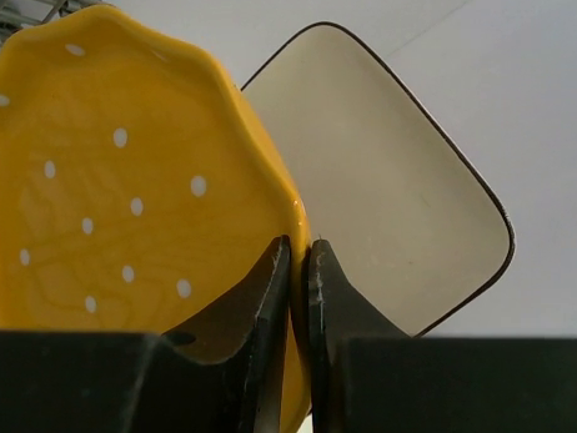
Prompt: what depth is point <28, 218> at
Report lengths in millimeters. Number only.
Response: 212

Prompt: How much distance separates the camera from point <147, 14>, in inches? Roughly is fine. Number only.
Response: 16

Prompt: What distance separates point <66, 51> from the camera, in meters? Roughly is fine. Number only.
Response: 0.19

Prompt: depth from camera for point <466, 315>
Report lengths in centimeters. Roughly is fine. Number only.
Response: 61

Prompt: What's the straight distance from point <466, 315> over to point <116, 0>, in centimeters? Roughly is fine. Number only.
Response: 52

